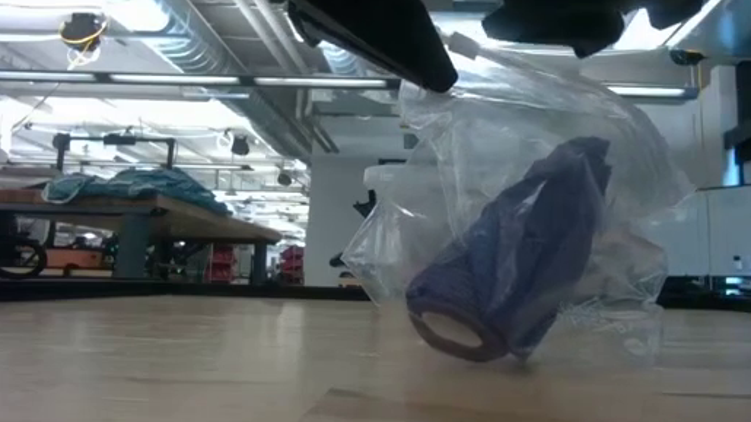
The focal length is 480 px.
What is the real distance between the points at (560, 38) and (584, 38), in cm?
1.4
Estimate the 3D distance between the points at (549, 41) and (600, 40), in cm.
2.8
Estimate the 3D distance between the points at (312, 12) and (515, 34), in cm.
10.6
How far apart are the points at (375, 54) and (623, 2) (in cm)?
11.0
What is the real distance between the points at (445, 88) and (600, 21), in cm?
10.5
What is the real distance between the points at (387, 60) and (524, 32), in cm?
8.0
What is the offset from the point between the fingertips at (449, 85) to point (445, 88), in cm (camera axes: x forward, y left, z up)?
-0.4, 0.2, -0.3
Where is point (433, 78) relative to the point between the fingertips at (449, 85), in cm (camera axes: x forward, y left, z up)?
-0.8, 0.8, 0.1
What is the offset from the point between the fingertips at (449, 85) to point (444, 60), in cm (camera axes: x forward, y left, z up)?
-0.9, 0.3, 0.9
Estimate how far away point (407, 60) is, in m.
0.216
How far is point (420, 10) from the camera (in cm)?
21.0
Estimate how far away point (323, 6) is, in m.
0.195
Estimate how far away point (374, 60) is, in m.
0.234
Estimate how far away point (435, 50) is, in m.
0.218
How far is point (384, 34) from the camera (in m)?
0.209
